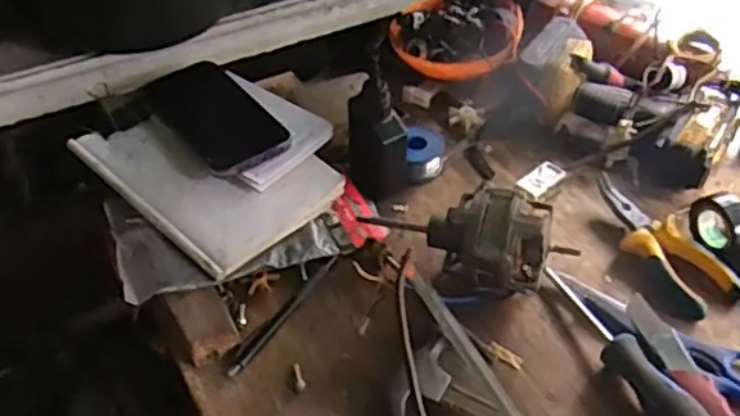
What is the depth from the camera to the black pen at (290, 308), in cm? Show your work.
Opposite edges: (340, 255), (228, 375)
Real size parallel to the image plane ≈ 13.9 cm
Apparent size = √((340 − 228)² + (375 − 255)²) = 164 px
Focal length ≈ 720 px
Distance = focal length × real size ÷ apparent size = 720 × 13.9 ÷ 164 = 61.0 cm
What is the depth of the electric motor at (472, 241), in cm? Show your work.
Opposite edges: (357, 219), (579, 253)
Real size parallel to the image plane ≈ 18.8 cm
Apparent size = √((579 − 357)² + (253 − 219)²) = 225 px
Distance = focal length × real size ÷ apparent size = 720 × 18.8 ÷ 225 = 60.2 cm
